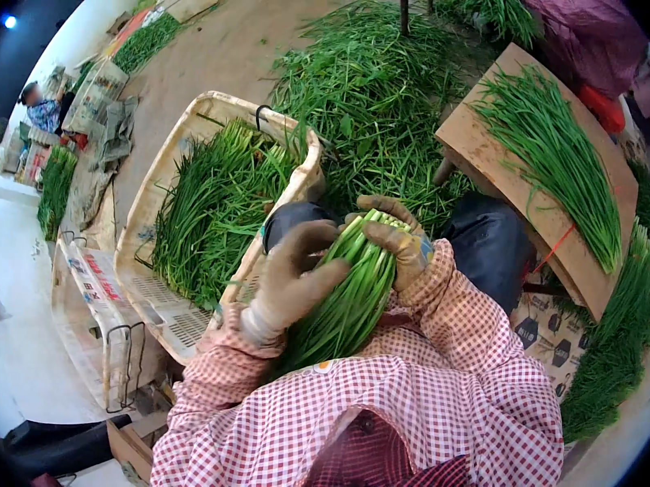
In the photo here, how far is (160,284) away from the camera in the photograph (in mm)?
772

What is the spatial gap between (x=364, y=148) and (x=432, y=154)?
0.24 meters

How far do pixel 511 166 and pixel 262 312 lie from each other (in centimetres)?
49.3

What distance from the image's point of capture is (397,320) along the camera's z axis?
13.88 inches

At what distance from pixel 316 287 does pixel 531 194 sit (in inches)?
17.19

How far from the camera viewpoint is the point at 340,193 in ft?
2.62

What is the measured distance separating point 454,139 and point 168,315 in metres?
0.89

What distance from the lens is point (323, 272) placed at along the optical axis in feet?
0.80

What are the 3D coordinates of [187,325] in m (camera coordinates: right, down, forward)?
(-0.435, 0.261, 0.675)

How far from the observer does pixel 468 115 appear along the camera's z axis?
1.266 feet

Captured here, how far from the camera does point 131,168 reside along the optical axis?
1127 millimetres

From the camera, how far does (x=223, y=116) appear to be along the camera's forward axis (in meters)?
0.67

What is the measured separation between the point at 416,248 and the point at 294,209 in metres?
0.25

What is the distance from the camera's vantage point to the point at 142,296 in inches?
24.85

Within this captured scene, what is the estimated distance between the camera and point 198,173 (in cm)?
69.0

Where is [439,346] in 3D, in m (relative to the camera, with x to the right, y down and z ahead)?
(0.155, 0.141, 0.293)

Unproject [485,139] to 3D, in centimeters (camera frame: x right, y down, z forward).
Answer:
(31.0, -19.8, 37.7)

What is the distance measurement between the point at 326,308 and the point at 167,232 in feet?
2.33
